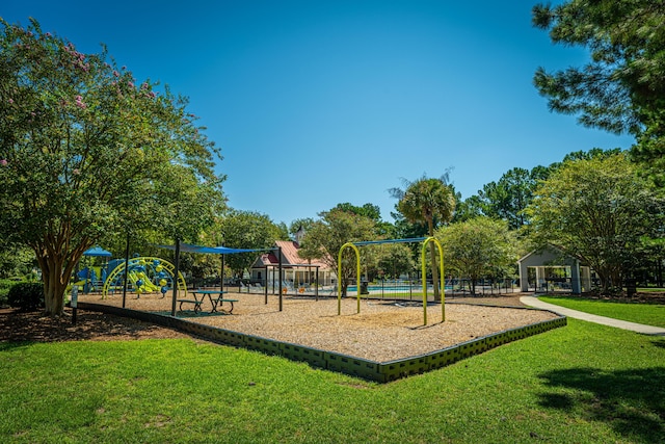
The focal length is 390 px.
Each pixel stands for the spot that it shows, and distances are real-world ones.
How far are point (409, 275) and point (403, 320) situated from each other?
130 ft

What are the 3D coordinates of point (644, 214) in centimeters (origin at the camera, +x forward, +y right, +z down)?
(2217, 1788, -42)

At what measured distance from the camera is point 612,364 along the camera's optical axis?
21.1 feet

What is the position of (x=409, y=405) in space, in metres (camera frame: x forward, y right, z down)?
(4.42, 0.88, 2.09)

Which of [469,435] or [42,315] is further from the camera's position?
[42,315]

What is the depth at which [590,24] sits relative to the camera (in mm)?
5398

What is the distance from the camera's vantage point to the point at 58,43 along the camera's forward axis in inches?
389

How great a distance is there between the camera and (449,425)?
3857 mm

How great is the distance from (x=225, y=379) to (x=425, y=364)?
117 inches

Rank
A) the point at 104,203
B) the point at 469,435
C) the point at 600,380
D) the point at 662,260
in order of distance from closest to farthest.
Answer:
the point at 469,435 → the point at 600,380 → the point at 104,203 → the point at 662,260

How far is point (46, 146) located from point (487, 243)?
26351 millimetres

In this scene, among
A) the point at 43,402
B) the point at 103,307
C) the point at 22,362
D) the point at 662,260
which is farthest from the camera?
the point at 662,260

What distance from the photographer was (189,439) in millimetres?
3559

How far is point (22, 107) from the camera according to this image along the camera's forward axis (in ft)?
29.4

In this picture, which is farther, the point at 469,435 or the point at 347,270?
the point at 347,270

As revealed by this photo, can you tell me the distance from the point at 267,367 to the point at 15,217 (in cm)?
768

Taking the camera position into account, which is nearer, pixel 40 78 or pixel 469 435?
pixel 469 435

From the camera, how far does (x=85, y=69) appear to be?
10.0m

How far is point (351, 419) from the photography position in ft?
13.2

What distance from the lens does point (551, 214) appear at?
2628 centimetres

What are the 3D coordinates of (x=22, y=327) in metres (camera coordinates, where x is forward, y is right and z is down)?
(10.23, -8.20, 2.77)

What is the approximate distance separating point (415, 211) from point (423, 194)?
983mm

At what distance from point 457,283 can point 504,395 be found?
32.6 meters
